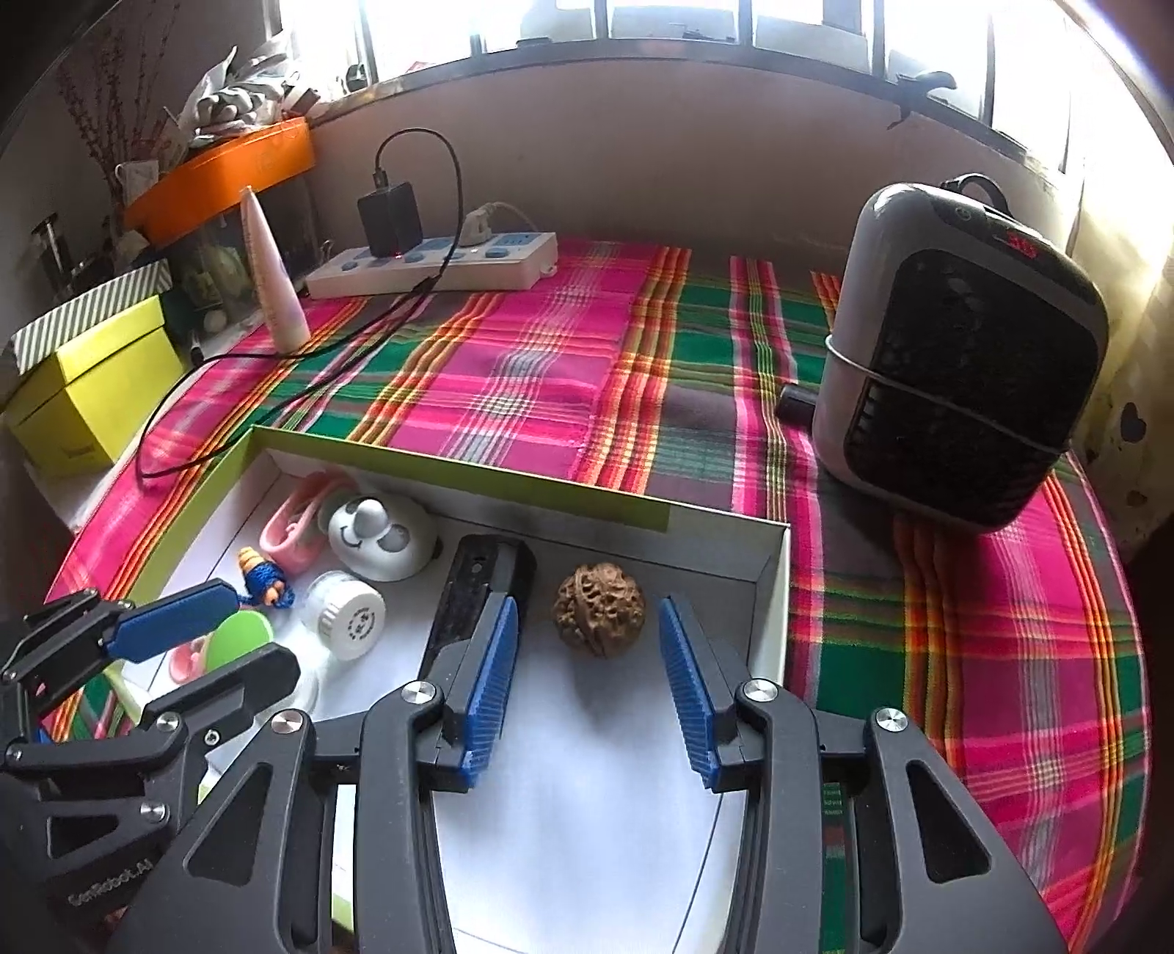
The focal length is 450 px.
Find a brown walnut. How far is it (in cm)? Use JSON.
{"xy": [601, 601], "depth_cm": 12.6}
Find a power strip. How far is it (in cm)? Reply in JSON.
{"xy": [507, 263], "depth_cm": 30.6}
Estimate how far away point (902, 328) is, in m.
0.115
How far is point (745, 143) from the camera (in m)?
0.313
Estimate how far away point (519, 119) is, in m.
0.343
